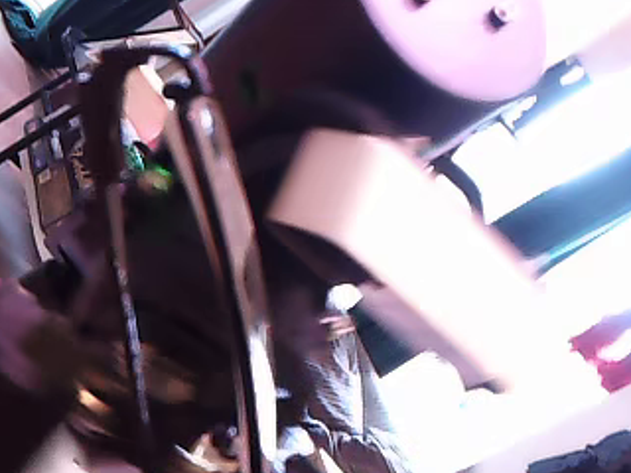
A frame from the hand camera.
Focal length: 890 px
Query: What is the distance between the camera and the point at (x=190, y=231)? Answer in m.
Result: About 0.216 m.
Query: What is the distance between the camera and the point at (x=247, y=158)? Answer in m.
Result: About 0.225 m.
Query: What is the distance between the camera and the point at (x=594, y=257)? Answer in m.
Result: About 3.428 m.
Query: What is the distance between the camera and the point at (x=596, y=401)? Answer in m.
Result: About 3.213 m.
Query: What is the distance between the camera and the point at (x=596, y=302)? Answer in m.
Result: About 3.357 m.
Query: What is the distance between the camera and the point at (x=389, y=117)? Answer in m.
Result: About 0.202 m.
